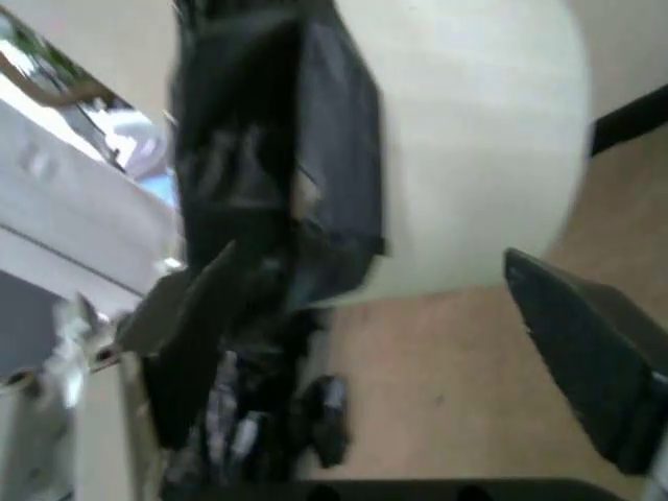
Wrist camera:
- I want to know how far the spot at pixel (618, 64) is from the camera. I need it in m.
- Maybe 0.478 m.
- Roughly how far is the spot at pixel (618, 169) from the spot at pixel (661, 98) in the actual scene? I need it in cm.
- Somewhere around 8.5 cm.
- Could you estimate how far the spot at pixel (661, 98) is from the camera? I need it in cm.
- Looks like 49.2 cm.
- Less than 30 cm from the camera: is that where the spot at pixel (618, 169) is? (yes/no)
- No.
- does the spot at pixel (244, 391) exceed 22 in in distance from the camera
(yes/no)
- Yes.
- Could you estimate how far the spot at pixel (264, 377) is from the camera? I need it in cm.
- That's 94.1 cm.
